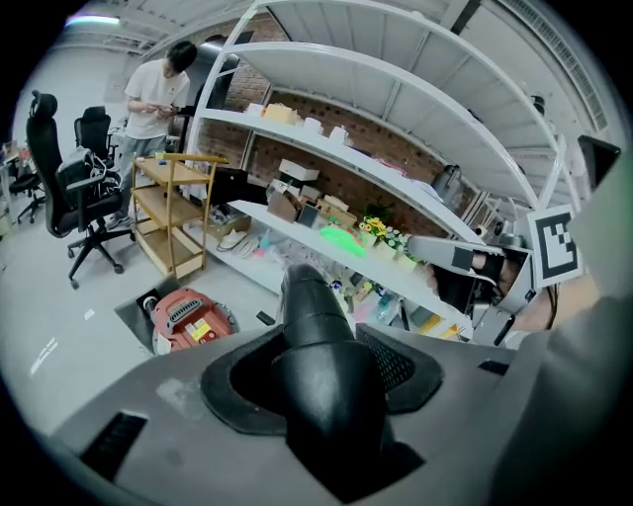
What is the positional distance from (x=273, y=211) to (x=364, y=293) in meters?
0.807

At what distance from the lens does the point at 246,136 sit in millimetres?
1116

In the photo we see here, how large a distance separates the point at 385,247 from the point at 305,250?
26.39 inches

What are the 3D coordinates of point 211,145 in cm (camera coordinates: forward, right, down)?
(120.5, -119.9, -117.5)

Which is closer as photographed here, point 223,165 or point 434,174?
point 434,174

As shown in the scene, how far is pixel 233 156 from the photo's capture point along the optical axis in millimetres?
1224

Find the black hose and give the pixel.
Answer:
(305, 293)

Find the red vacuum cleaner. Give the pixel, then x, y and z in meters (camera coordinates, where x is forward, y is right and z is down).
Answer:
(187,319), at (0.335, -0.397, 0.198)

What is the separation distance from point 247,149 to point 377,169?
48.02 inches

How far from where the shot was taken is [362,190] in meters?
1.151

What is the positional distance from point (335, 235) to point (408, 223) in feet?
2.683

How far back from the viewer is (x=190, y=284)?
31.91 inches

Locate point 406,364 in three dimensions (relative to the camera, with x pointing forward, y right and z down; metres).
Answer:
(0.060, 0.044, 0.057)

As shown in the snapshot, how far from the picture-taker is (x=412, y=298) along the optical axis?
727mm

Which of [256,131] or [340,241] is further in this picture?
[256,131]

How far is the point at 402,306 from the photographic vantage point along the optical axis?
1.360m

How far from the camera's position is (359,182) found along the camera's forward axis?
1128 mm

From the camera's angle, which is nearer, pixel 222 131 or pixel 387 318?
pixel 387 318

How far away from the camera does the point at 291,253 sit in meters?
1.198
